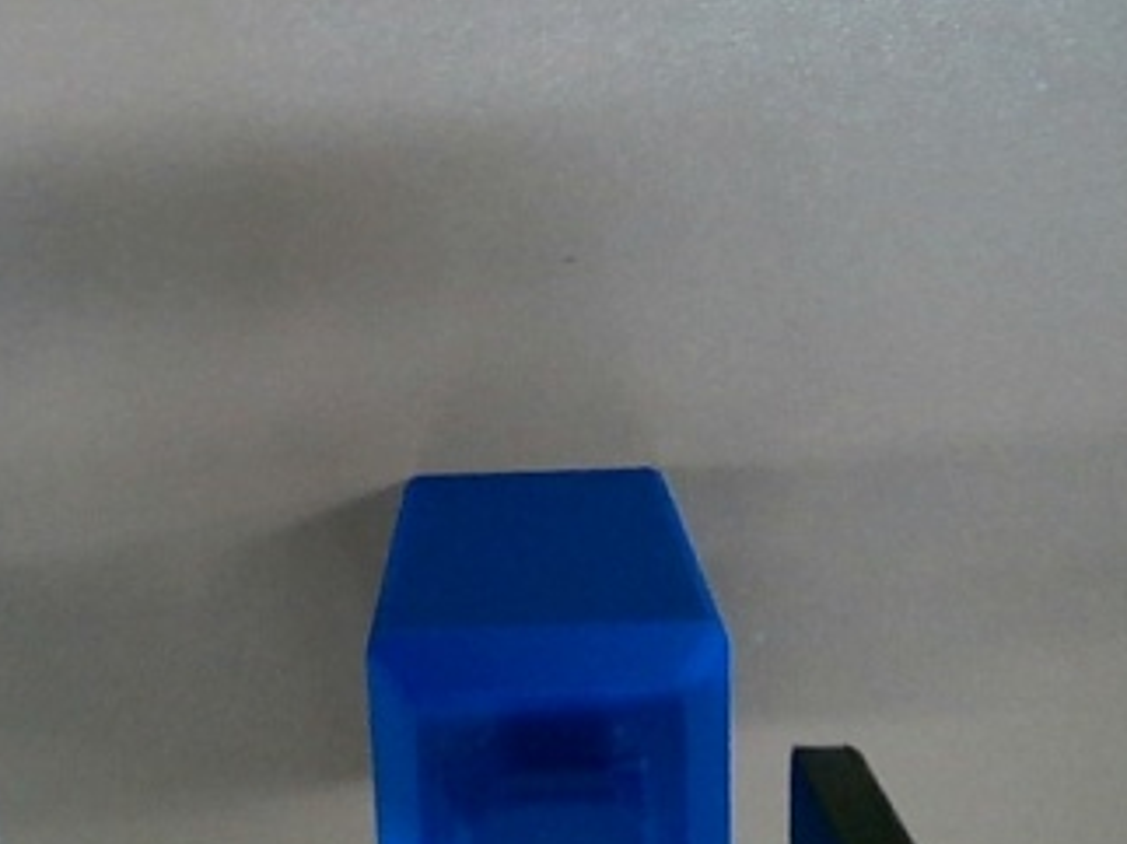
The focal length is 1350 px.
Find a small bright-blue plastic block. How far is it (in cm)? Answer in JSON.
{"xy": [547, 663], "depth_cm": 17.3}
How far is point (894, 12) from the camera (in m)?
0.226
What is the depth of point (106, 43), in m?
0.228
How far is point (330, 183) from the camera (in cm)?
23.1
